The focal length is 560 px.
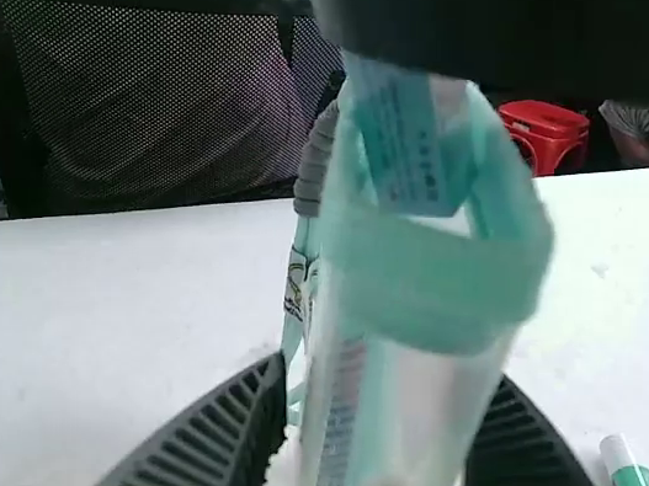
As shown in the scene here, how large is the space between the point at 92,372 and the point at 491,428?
213 mm

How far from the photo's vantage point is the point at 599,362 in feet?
1.039

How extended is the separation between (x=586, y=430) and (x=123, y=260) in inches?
10.23

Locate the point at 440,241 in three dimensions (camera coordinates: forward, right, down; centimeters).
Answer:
(7.9, 1.6, 0.0)

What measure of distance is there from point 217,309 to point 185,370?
0.042 meters

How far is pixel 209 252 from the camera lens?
0.332m

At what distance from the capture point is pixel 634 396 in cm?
30.3

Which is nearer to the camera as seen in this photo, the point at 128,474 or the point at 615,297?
the point at 128,474

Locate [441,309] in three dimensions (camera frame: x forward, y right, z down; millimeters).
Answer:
(83, 17, 10)

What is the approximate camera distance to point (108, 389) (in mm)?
256

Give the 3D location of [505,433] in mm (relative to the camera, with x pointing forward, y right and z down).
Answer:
(102, 32, 34)

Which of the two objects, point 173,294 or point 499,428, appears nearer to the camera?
point 499,428

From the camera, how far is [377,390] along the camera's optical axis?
93 mm

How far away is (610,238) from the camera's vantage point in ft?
1.345

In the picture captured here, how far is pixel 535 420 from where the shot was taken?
0.343ft

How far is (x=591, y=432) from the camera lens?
28.1 cm

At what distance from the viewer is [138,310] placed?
29.3cm

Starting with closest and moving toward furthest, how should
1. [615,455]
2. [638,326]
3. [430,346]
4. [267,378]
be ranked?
[430,346] < [267,378] < [615,455] < [638,326]

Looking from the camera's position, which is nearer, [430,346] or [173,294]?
[430,346]

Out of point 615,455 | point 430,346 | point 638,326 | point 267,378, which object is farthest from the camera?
point 638,326

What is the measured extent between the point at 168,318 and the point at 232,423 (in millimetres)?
199

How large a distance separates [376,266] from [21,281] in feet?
0.890

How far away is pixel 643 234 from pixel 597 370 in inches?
6.18
